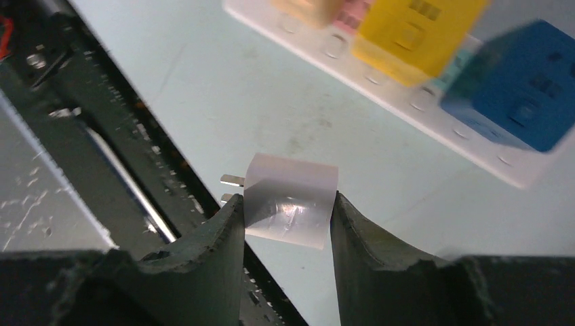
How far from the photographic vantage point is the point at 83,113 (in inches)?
12.65

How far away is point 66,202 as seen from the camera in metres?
0.345

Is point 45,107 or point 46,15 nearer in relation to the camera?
point 46,15

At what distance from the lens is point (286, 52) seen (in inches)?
10.90

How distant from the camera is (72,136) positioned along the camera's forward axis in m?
0.327

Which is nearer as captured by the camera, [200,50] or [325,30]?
[325,30]

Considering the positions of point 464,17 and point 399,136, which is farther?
point 399,136

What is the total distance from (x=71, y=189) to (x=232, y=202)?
0.314 metres

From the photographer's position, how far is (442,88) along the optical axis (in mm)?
233

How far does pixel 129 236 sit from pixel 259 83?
0.232 m

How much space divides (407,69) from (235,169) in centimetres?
19.0

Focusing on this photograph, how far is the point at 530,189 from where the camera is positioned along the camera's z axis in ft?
0.863

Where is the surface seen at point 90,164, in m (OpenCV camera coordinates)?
(-0.228, 0.001, 0.330)

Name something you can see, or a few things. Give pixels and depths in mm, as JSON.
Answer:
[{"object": "yellow adapter", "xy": [413, 30], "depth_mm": 175}, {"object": "white plug", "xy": [291, 198], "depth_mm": 132}, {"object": "blue adapter", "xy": [522, 81], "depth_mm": 172}]

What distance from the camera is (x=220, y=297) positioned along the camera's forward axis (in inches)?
3.57

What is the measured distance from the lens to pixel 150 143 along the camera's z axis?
31.7 centimetres

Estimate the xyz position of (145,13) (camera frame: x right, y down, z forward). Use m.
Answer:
(-0.146, -0.151, 0.292)

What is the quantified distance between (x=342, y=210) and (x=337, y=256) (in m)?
0.020
